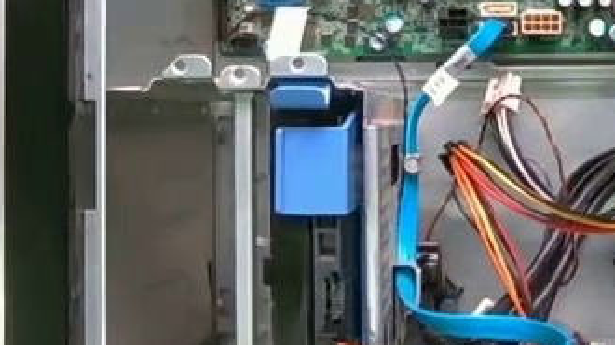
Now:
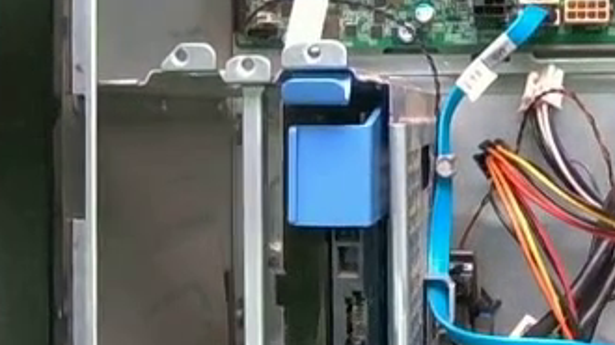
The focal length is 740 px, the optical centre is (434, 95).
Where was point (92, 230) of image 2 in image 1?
[101, 220]
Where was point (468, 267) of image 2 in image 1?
[433, 257]
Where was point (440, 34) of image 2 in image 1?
[408, 44]
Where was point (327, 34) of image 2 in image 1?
[305, 44]
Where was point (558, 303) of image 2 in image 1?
[513, 286]
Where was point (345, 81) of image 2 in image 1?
[325, 88]
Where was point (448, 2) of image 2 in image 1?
[415, 15]
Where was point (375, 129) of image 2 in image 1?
[351, 131]
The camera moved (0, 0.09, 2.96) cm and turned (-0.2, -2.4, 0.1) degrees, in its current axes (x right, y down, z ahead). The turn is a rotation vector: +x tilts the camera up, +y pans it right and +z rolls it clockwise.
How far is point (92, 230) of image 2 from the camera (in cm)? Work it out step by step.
Match in image 1: (101, 220)
Lens distortion: small
Without the rotation = (101, 220) rotated by (0.2, 2.4, -0.1) degrees = (138, 216)
Shift in x = 138 - 92 = 46 px
Pixels from centre = 138 - 434 = -296 px
Depth = (focal length * move right - pixels from centre * move ahead) / shift = (740 * 0 - (-296) * 2.96) / 46 = (0 - (-876.16)) / 46 = 876.16 / 46 = 19.0 cm
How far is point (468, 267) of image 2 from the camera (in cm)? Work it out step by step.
Match in image 1: (433, 257)
Lens distortion: small
Without the rotation = (433, 257) rotated by (0.2, 2.4, -0.1) degrees = (464, 254)
Shift in y = 254 - 267 = -13 px
Pixels from centre = 254 - 95 = 159 px
Depth = (focal length * move down - pixels from centre * move ahead) / shift = (740 * 0.09 - 159 * 2.96) / (-13) = (66.6 - 470.64) / (-13) = -404.04 / (-13) = 31.1 cm
